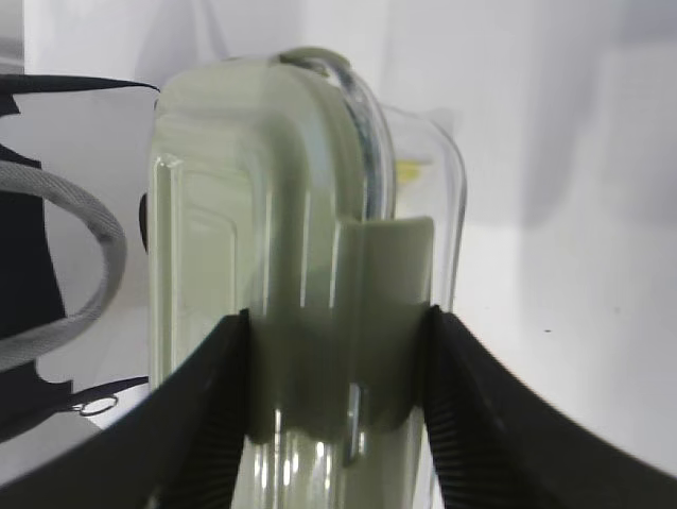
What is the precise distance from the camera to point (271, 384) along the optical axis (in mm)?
113

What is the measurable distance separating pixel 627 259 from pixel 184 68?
0.381 metres

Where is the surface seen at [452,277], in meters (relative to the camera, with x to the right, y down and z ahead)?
(0.060, 0.012, 0.276)

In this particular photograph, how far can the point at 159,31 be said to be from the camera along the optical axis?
47.3cm

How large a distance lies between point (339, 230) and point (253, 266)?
0.027m

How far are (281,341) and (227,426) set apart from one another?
0.022 meters

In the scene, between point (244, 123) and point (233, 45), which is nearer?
point (244, 123)

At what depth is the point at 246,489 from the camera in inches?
4.93

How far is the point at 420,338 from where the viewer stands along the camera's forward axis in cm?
11.3

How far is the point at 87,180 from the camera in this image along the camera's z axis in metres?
0.351

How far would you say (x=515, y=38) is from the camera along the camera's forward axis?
0.241 m

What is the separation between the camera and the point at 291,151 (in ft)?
0.344

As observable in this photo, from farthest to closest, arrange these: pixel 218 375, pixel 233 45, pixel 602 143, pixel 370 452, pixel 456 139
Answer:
pixel 233 45 → pixel 456 139 → pixel 602 143 → pixel 370 452 → pixel 218 375

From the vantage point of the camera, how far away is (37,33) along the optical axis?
0.711 metres

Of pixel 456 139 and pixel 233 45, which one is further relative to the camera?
pixel 233 45

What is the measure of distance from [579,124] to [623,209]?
4.1cm

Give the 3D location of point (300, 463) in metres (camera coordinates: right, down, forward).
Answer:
(-0.008, 0.045, 0.115)

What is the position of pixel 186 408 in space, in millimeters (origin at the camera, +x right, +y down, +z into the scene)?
(-23, 23, 80)

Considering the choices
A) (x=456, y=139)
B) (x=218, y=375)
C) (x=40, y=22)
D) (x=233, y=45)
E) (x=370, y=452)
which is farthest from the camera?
(x=40, y=22)

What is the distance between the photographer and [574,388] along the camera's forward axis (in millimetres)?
236

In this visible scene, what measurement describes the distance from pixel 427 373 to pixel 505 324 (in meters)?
0.160

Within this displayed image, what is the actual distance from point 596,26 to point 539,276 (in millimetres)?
110

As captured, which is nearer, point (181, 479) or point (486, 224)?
point (181, 479)
